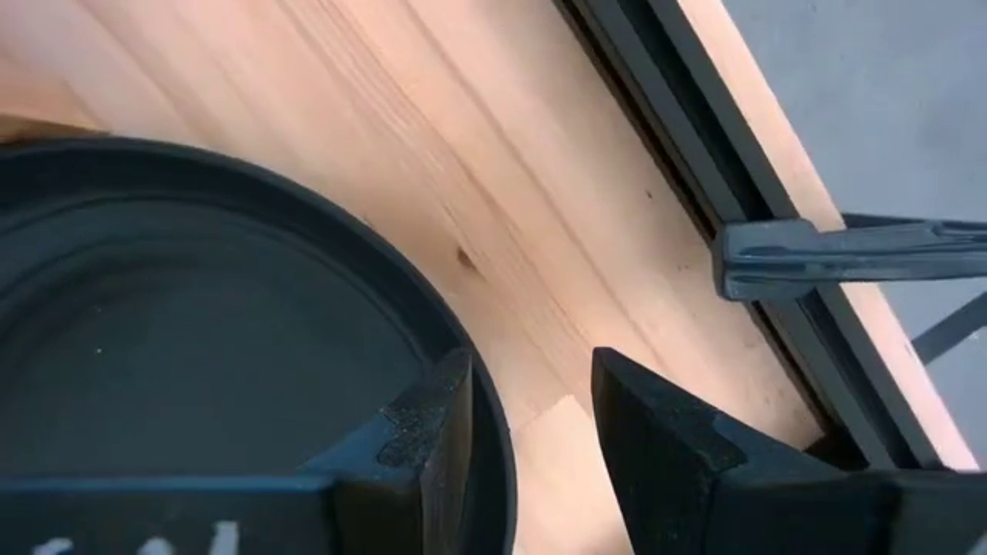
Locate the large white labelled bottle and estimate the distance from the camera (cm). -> I don't see a large white labelled bottle.
